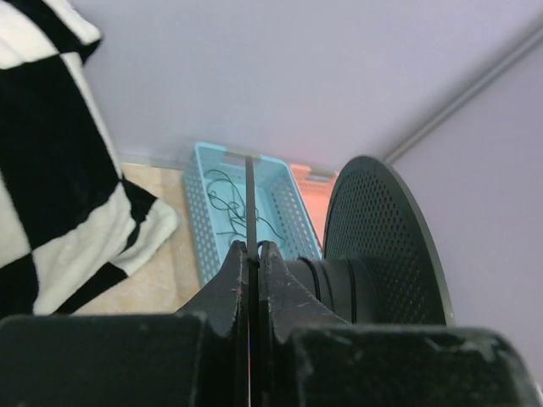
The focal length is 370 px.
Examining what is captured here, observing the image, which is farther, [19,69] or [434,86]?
[434,86]

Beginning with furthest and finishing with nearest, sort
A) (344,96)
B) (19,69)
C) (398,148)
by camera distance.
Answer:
(398,148) > (344,96) > (19,69)

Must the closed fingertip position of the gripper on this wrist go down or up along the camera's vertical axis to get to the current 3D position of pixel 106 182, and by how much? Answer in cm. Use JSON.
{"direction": "up", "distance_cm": 4.4}

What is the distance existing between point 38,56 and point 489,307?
90.8 cm

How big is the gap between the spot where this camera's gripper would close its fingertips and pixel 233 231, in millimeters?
535

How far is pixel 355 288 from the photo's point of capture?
0.178m

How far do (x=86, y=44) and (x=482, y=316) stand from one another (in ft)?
2.921

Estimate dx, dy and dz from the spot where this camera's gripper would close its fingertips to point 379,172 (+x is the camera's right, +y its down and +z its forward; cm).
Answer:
(5.7, -3.4, 2.6)

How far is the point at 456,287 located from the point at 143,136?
0.753 metres

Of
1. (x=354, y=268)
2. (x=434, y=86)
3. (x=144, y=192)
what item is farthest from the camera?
(x=434, y=86)

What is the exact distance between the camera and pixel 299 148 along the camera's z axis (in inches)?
33.37

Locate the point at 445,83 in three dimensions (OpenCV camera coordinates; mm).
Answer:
(378, -262, 812)

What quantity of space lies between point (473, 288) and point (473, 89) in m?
0.442

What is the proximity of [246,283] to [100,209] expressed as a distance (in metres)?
0.363

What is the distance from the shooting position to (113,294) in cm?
49.2

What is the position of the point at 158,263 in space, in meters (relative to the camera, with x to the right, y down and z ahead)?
(-0.175, 0.092, 0.557)

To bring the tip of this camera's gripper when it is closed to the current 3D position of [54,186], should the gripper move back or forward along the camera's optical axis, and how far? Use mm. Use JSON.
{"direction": "forward", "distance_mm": 199}

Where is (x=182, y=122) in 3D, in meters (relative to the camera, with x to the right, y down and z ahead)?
(-0.162, -0.147, 0.661)

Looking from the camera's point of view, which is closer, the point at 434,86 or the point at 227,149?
the point at 227,149

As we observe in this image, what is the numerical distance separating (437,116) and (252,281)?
2.968 feet

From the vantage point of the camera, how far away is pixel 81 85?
404mm

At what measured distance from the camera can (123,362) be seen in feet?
0.102

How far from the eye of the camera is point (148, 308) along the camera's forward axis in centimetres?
50.9

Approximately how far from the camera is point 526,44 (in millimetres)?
755

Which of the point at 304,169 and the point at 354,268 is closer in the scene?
the point at 354,268

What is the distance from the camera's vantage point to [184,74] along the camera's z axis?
0.574 metres

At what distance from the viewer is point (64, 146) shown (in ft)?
1.180
